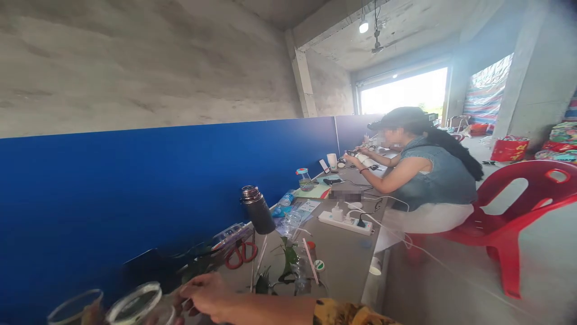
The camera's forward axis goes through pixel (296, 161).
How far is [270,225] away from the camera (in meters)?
0.589

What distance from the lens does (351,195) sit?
0.772 meters

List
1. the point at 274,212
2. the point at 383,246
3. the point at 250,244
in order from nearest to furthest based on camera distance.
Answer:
the point at 250,244, the point at 274,212, the point at 383,246

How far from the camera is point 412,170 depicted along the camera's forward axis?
649mm

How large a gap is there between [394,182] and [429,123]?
0.434 metres

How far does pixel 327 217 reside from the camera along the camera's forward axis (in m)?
0.577

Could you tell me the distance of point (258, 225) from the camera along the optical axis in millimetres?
569

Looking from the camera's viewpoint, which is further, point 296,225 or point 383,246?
point 383,246

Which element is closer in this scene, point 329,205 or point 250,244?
point 250,244

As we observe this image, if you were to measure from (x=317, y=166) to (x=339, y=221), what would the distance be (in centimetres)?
67.2

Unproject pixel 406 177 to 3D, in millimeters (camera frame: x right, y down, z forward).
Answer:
(520, 101, 672)

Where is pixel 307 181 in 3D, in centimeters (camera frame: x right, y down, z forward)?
(6.7, 16.6, 90.8)

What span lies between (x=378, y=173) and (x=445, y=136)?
0.461m

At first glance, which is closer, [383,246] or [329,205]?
[329,205]

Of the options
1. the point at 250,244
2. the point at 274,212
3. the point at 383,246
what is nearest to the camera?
the point at 250,244

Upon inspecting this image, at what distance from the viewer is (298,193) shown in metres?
0.893

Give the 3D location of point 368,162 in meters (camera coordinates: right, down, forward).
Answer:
(0.459, 0.009, 0.910)

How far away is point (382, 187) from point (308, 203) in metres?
0.397

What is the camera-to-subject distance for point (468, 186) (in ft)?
2.189

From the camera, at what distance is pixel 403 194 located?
77.9 centimetres

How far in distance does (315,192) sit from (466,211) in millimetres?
762

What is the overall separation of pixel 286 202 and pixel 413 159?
2.181 feet

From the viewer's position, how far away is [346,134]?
1.615m
